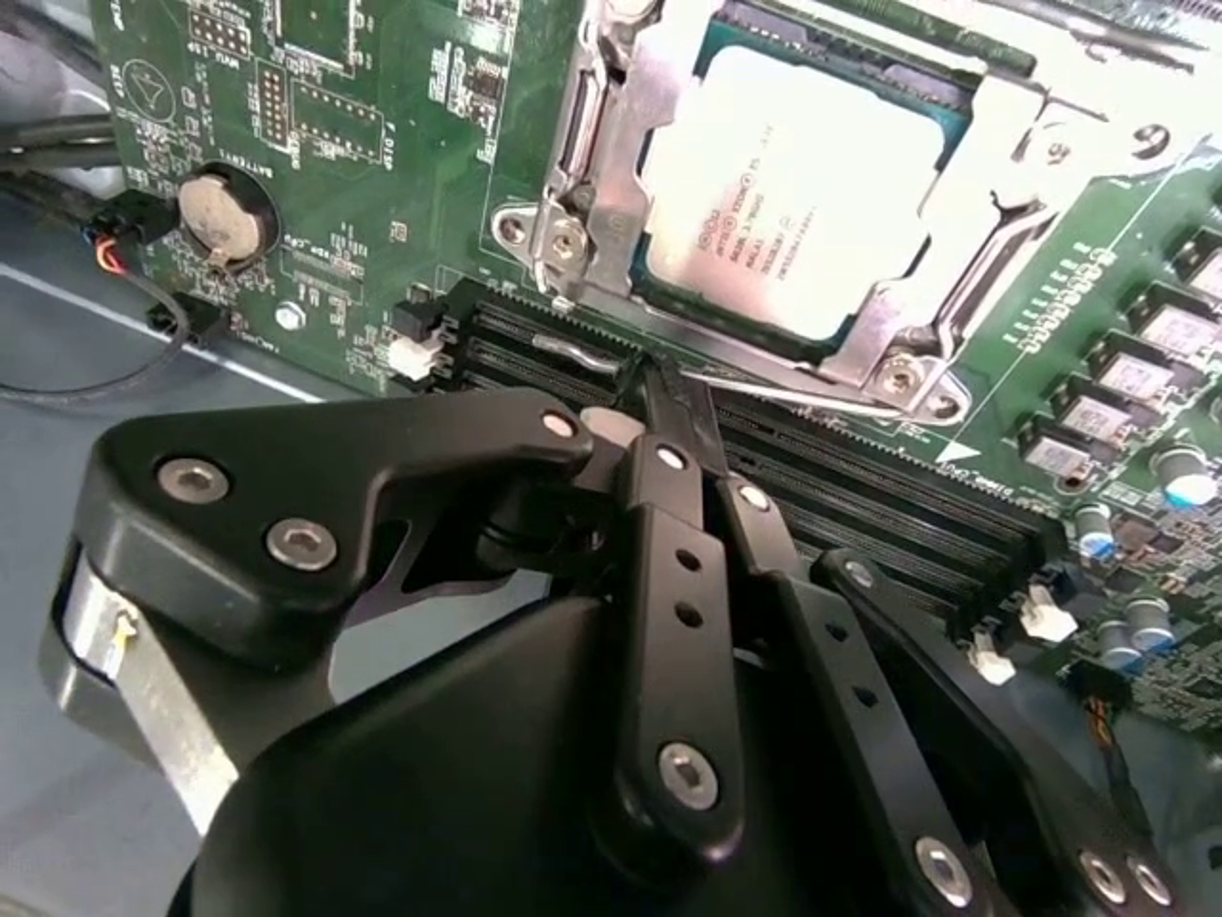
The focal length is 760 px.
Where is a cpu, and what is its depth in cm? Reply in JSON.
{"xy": [812, 191], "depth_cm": 12.7}
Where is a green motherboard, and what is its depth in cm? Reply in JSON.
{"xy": [361, 115], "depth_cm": 15.0}
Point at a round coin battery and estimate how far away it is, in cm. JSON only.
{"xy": [214, 214], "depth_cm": 16.9}
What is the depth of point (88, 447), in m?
0.171
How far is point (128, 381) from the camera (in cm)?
18.0
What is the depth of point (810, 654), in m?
0.091
